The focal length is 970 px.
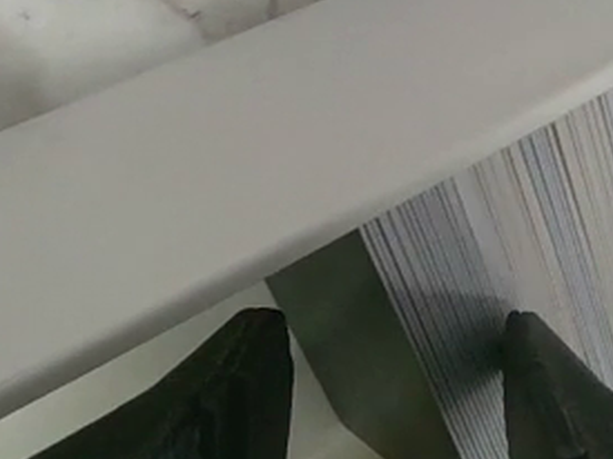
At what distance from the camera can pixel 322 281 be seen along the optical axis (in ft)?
0.529

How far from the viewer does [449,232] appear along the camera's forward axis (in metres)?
0.140

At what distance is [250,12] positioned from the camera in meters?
0.174

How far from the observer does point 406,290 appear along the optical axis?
0.462ft

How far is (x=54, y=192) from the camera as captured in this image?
0.130 m

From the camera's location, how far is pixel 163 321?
0.097 metres

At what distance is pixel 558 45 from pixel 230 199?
47mm

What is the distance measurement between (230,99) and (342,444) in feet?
0.306

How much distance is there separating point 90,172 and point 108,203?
1.2cm

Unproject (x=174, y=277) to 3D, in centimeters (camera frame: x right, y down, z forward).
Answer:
(-1.3, 0.5, 10.0)

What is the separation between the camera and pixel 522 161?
0.140 m

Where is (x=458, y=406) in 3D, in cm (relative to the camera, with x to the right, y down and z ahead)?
(2.4, 2.8, 15.3)

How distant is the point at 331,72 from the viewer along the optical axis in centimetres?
13.9

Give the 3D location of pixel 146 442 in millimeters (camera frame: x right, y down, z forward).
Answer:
(-15, 20, 94)

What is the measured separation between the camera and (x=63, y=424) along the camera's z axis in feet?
0.592
